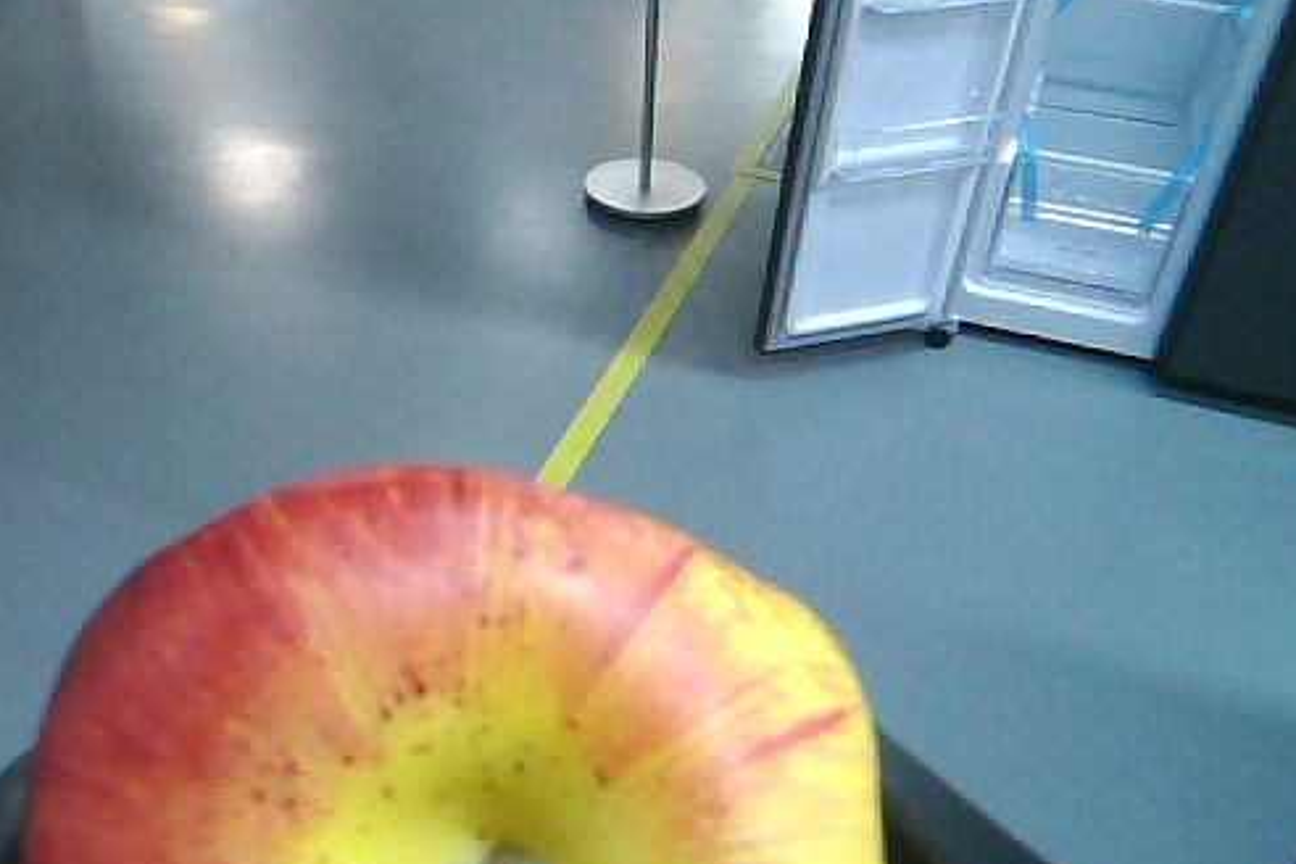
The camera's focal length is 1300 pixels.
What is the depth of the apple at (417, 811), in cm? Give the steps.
True size ≈ 6.0 cm
Edge pixels: (27, 811), (881, 811)
Size in pixels = 881 - 27 = 854 px
Distance = focal length × true size / size in pixels = 1300 × 6.0 / 854 = 9.1 cm
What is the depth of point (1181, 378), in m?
2.299
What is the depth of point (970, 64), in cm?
207.7
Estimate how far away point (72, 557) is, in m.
1.957
